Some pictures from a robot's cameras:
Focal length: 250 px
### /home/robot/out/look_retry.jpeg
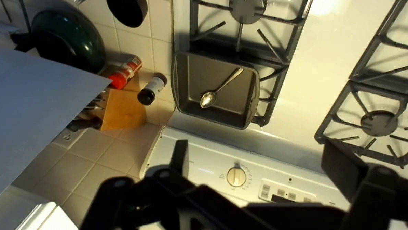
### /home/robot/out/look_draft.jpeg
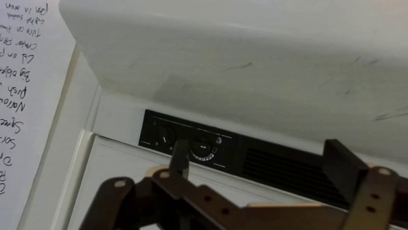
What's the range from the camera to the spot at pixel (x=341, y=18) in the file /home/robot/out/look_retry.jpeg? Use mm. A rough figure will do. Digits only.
517
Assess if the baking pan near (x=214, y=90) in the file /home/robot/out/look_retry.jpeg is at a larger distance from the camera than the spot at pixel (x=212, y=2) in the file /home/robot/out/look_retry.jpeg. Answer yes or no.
Yes
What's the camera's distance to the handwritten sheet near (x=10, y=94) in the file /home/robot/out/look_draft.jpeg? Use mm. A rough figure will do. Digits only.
420
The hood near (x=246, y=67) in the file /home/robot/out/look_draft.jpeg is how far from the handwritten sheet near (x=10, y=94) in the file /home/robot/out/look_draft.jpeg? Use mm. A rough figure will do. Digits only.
414
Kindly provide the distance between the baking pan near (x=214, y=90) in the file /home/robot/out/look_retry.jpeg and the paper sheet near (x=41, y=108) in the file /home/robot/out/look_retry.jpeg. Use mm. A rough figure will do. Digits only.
425
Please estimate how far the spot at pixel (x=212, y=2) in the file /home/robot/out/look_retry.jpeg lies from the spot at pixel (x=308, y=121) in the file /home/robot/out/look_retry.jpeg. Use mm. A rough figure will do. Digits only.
431
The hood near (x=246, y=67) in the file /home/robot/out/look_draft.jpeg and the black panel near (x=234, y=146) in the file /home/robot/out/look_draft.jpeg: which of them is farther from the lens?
black panel
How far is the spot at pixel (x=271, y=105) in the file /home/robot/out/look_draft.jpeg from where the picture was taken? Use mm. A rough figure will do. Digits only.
238
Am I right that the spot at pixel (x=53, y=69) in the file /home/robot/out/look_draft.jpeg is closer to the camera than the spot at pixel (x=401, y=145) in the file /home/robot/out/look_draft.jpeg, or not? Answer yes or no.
No
